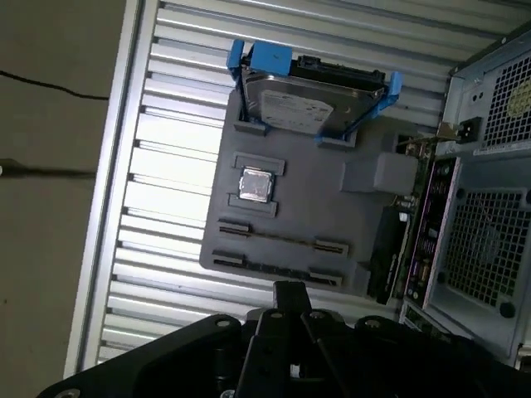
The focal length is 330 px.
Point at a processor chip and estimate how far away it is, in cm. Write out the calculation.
Position in the image: (255, 182)
Endpoints: (239, 182), (272, 187)
Size in pixels = sqrt((272 - 239)^2 + (187 - 182)^2) = 33 px
True size ≈ 3.6 cm
Distance = focal length * true size / size in pixels = 330 * 3.6 / 33 = 36.0 cm
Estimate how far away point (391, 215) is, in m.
0.321
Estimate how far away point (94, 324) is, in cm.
38.2
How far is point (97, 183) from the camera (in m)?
0.373
